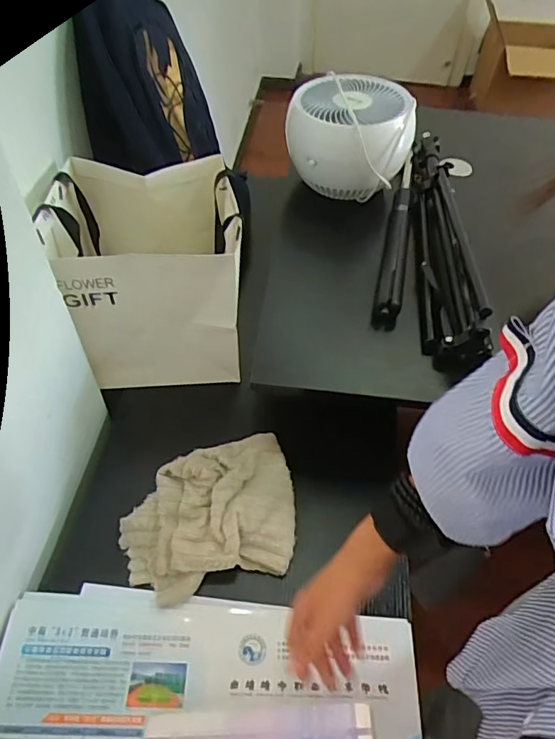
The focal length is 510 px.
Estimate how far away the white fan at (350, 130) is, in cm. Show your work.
Edges: (284, 136), (415, 136)
Physical size ≈ 20.4 cm
Size in the image = 415 - 284 = 131 px
Distance = focal length * physical size / size in the image = 510 * 20.4 / 131 = 79.4 cm
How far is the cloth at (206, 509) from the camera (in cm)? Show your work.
Edges: (119, 547), (295, 497)
Physical size ≈ 21.4 cm
Size in the image = sqrt((295 - 119)^2 + (547 - 497)^2) = 183 px
Distance = focal length * physical size / size in the image = 510 * 21.4 / 183 = 59.6 cm
